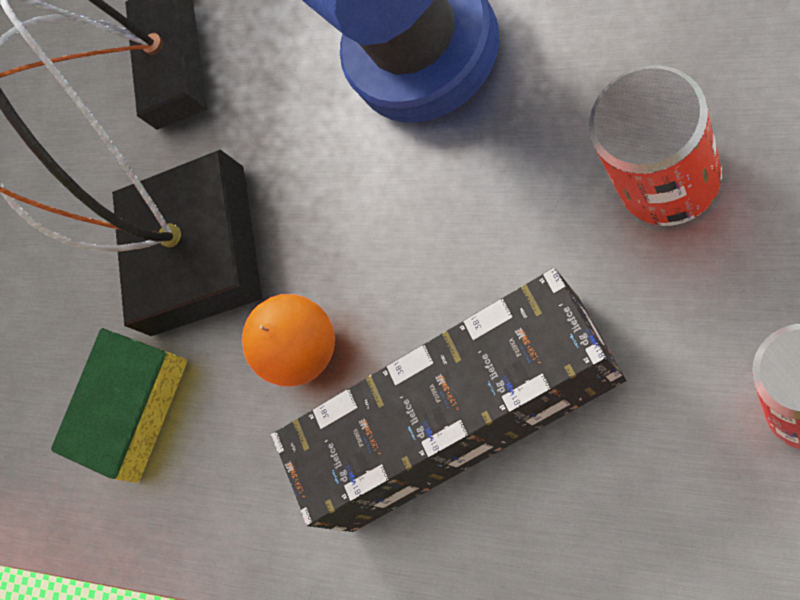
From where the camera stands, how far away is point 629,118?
0.632 m

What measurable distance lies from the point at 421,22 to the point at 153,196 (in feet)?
0.915

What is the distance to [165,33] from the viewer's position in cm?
90.8

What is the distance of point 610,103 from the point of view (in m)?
0.640

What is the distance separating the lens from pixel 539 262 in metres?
0.748

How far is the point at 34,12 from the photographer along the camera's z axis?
1.034m

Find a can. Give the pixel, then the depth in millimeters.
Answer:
(657, 144), 621 millimeters

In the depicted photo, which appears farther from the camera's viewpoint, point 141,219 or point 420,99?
point 141,219

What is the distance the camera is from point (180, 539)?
802 millimetres

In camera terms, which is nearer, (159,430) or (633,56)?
(633,56)

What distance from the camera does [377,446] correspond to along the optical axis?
67.5 cm

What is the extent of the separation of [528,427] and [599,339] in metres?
0.080

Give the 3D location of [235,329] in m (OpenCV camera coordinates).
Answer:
(-0.138, 0.025, 0.836)

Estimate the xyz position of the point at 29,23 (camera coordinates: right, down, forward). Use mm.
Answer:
(-300, -224, 805)

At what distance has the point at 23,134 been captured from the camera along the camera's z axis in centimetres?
63.2

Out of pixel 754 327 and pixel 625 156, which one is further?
pixel 754 327

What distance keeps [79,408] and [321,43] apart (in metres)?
0.378

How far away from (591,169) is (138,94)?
0.419m
